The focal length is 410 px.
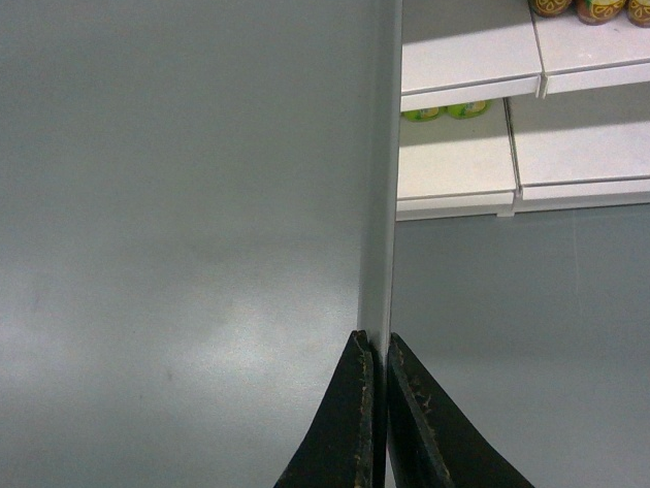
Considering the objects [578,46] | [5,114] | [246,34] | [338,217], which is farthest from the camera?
[578,46]

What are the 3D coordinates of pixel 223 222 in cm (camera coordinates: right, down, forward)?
(-3.0, -0.6, 12.3)

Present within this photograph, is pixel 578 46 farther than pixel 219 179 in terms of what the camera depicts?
Yes

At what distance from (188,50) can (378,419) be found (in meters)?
0.13

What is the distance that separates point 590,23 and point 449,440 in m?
0.84

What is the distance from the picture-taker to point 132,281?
0.422 feet

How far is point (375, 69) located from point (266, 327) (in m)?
0.08

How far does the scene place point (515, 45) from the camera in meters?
0.71

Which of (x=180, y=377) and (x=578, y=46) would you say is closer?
(x=180, y=377)

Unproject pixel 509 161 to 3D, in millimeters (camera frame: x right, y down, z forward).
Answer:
(389, -175, 869)

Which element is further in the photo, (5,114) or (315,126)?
(5,114)

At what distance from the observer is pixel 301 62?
130mm

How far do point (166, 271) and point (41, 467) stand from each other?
6.9 cm

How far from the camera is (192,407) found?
111mm

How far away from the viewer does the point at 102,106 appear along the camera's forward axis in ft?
0.49

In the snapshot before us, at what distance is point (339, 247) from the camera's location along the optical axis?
0.364ft

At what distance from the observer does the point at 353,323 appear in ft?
0.34

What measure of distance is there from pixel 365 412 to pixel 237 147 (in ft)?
0.29

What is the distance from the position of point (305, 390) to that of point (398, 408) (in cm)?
3.4

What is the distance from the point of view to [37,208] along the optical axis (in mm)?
147

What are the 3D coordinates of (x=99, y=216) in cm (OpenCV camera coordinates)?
(-7.4, -0.9, 13.7)

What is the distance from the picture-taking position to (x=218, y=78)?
0.14 m

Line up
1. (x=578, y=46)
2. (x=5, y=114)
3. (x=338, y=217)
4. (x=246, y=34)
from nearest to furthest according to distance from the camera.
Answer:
(x=338, y=217) → (x=246, y=34) → (x=5, y=114) → (x=578, y=46)
